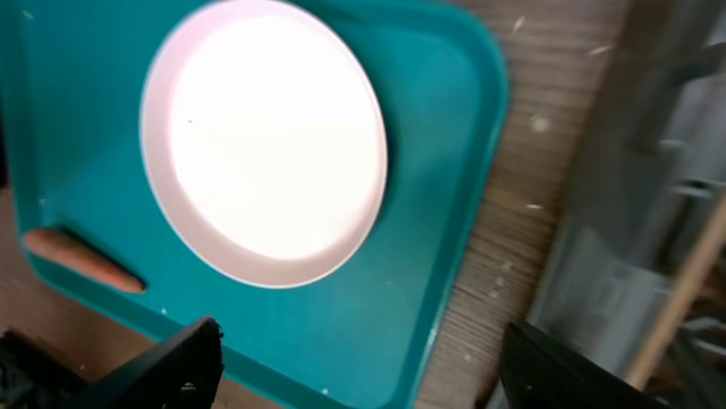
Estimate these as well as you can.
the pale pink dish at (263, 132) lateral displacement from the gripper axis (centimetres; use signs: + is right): -6.7
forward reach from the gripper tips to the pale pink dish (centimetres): 17.9
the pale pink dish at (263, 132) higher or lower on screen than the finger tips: higher
